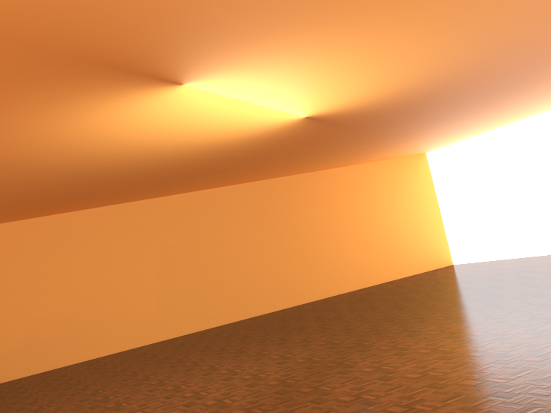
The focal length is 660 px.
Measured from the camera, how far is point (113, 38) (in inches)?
97.3

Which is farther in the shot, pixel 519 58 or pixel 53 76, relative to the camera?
pixel 519 58

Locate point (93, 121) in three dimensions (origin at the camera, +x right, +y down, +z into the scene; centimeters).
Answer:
(-103, -48, 368)

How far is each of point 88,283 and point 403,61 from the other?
5.05 meters

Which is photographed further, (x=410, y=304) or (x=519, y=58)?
(x=410, y=304)

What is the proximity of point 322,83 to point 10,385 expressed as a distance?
482 cm

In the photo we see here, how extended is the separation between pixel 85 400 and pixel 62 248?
120 inches

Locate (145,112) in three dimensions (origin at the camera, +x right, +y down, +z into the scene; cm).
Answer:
(-74, -54, 372)

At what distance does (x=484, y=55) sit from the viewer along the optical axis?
4223 mm

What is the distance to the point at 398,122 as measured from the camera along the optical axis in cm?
628

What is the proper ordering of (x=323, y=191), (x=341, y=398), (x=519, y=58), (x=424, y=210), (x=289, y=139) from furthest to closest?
(x=424, y=210)
(x=323, y=191)
(x=289, y=139)
(x=519, y=58)
(x=341, y=398)

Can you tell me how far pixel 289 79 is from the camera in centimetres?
371

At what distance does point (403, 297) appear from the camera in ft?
23.3

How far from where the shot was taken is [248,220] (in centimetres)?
861

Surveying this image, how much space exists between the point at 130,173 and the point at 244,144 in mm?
1079

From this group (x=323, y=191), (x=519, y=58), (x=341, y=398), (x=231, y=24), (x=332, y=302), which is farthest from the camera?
(x=323, y=191)

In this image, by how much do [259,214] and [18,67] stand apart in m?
6.22

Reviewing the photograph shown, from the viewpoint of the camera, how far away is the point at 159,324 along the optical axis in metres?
7.90

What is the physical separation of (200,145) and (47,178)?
123cm

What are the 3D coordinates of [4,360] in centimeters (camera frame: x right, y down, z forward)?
(-295, 168, 710)

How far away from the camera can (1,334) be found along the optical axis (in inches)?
280

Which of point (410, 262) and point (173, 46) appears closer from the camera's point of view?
point (173, 46)

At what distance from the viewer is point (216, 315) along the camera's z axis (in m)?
8.22
